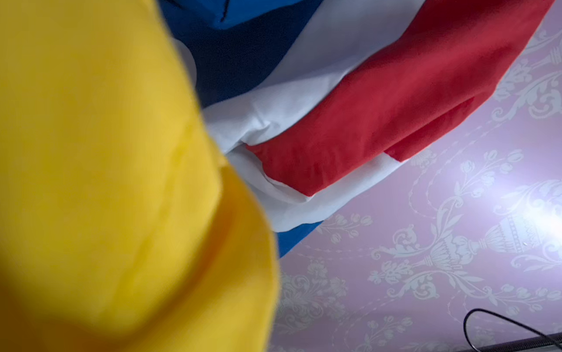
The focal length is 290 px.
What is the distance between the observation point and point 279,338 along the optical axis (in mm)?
773

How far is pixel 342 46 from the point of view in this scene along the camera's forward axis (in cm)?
17.5

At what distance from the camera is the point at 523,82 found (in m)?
0.583

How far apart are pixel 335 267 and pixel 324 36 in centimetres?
60.4

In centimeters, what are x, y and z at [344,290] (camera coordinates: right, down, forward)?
(15.1, 26.1, 71.7)

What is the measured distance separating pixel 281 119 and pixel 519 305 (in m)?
0.782

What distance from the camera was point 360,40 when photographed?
0.569ft

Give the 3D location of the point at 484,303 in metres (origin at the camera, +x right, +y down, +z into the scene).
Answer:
(0.439, 0.264, 0.684)

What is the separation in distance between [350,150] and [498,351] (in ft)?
2.605

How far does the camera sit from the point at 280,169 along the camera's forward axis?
171 millimetres

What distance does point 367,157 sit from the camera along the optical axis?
0.567ft

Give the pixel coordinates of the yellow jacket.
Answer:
(8, 175)

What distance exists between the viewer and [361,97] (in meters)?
0.158

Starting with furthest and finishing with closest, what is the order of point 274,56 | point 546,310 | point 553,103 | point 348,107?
point 546,310 → point 553,103 → point 274,56 → point 348,107

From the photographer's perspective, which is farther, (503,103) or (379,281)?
(379,281)

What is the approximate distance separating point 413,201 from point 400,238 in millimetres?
82

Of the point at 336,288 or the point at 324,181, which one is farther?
the point at 336,288

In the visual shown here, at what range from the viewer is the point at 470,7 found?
172 millimetres
